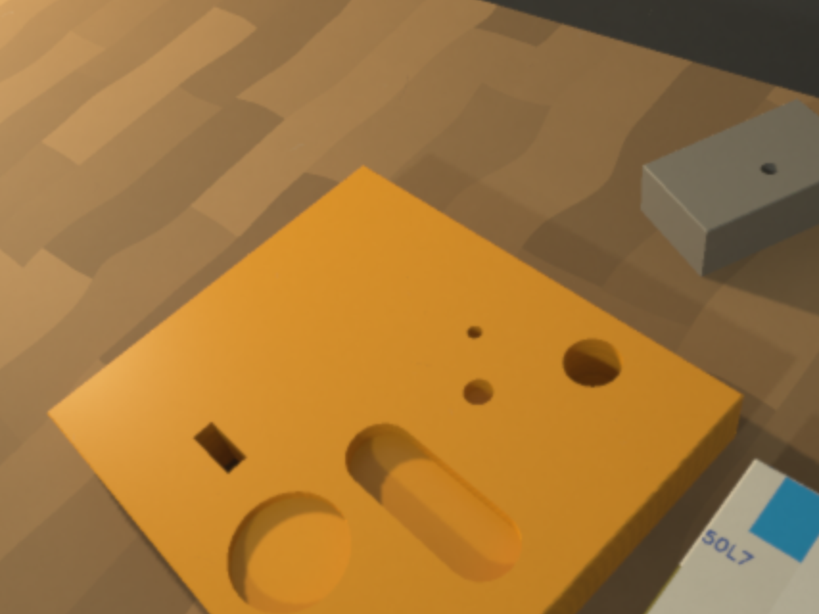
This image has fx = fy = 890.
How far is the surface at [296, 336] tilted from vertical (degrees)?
90°

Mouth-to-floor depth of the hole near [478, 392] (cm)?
0.6 centimetres

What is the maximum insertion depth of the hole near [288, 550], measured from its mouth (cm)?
0.4 centimetres

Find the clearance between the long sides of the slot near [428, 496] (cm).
2.2 centimetres

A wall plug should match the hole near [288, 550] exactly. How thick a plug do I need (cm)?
3.7 centimetres

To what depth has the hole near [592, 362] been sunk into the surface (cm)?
2.1 centimetres

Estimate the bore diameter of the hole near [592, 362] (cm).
1.8 centimetres

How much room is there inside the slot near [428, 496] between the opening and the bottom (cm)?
0.7 centimetres

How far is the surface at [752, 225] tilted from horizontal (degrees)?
90°

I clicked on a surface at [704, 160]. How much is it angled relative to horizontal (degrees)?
0°

